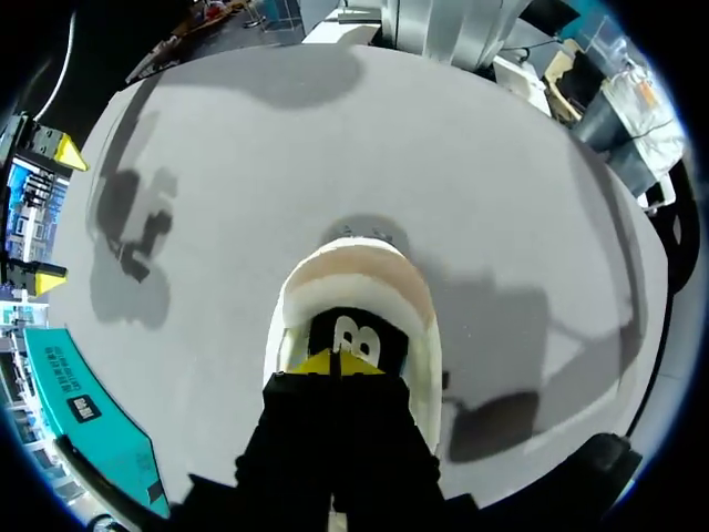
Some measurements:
The estimated depth of point (x=381, y=190) from the camera is 18.2 cm.
Seen from the camera, point (x=295, y=261) lies at a depth of 18.2 cm.
Between point (x=495, y=394) and point (x=166, y=222), the one that lies farther from the camera is point (x=166, y=222).
Point (x=341, y=146) is at a depth of 18.9 cm.
Point (x=449, y=307) and point (x=295, y=261) sit about 12.7 cm from each other.
The distance between the lens and point (x=339, y=214) is 18.3 cm.
